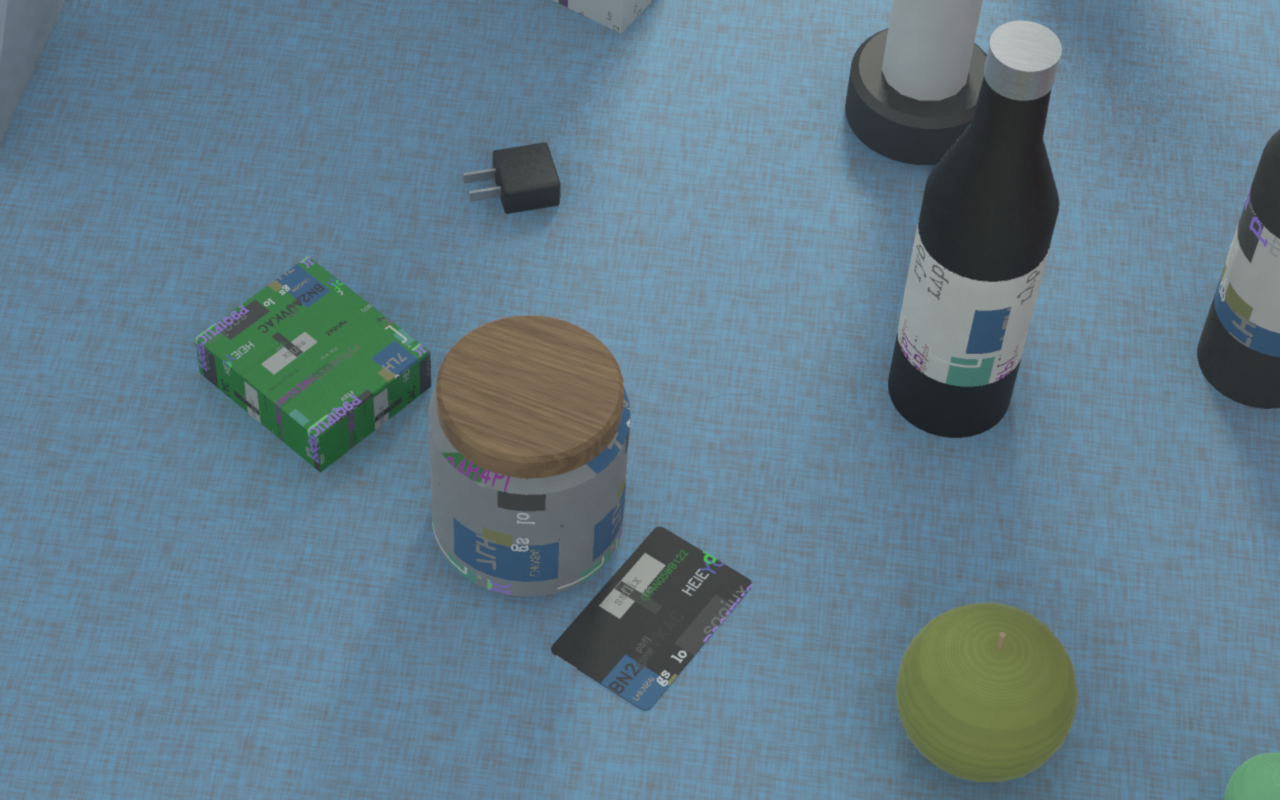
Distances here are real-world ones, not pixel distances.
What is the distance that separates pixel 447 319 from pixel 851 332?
0.199m

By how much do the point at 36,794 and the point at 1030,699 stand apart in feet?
1.384

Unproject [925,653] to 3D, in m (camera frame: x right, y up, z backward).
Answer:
(0.121, -0.107, -1.104)

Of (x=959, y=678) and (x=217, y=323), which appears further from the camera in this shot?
(x=217, y=323)

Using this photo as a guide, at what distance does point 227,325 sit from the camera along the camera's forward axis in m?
1.236

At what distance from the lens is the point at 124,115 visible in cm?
135.6

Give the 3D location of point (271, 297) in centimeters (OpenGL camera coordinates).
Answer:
(-17.6, 4.9, -124.8)

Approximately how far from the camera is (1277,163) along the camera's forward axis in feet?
3.832

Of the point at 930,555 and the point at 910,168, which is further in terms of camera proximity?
the point at 910,168

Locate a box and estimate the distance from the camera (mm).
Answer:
(314, 363), 1225 mm

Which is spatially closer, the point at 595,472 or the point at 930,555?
the point at 595,472

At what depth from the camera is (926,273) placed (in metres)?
1.177

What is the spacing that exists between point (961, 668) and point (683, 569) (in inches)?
6.27

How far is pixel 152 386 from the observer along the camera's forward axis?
1248 millimetres

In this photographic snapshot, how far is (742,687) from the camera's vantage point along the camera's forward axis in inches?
45.64

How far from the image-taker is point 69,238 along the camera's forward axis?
4.274 ft

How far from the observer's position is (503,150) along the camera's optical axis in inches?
52.29

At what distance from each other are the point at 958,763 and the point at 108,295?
0.480 m

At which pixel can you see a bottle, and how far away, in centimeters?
[980,247], 114.3 centimeters
